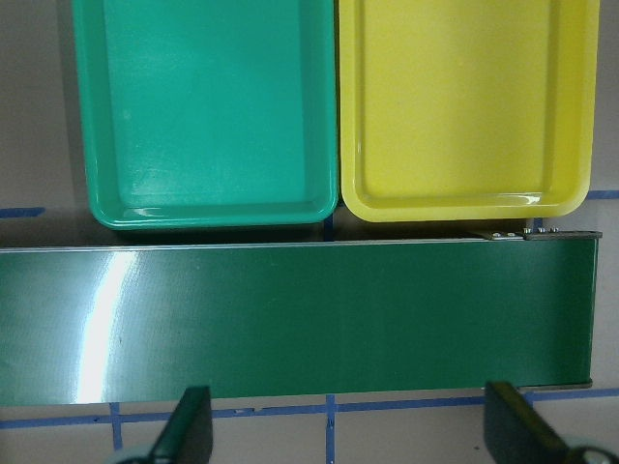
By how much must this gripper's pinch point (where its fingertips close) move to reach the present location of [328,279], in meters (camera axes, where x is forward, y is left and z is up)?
(0.266, -0.004, 0.012)

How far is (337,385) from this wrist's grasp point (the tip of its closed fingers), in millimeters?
294

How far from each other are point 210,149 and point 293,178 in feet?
0.302

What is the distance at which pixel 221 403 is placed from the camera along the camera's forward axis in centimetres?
51.2

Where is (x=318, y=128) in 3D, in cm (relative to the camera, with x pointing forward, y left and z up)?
(46.3, -0.7, 10.7)

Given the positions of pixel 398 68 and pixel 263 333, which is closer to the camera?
pixel 263 333

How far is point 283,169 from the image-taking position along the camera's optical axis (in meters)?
0.479

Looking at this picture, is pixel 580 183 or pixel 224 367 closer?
pixel 224 367

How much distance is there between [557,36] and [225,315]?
44.6 cm

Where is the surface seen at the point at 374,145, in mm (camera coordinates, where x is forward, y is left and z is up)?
(480, -67, 92)

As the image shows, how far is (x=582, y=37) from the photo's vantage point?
0.452 meters

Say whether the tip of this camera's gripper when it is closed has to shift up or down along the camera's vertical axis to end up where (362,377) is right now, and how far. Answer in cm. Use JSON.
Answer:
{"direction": "down", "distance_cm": 8.5}

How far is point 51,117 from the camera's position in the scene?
18.14 inches

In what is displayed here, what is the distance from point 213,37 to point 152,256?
229 millimetres

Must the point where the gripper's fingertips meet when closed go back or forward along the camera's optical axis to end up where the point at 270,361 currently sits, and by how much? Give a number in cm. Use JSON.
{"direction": "forward", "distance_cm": 27.4}

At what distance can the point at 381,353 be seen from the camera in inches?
17.25

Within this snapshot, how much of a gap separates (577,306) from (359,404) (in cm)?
25.5

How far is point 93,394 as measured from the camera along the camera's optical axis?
0.430 meters

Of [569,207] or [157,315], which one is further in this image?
[569,207]

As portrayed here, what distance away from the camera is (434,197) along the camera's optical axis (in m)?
0.490

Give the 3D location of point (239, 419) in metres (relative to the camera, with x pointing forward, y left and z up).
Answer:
(0.517, 0.083, -0.215)

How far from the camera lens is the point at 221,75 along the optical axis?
1.514 ft

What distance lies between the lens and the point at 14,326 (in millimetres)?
418

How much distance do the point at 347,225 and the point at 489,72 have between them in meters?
0.221

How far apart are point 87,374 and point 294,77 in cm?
35.7
